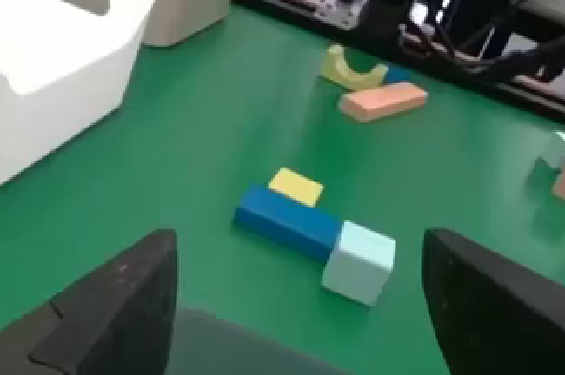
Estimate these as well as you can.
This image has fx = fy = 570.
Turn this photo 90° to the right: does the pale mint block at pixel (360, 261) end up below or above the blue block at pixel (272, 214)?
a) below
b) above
a

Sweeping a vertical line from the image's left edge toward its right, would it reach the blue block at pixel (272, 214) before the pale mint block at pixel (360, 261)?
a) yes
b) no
a

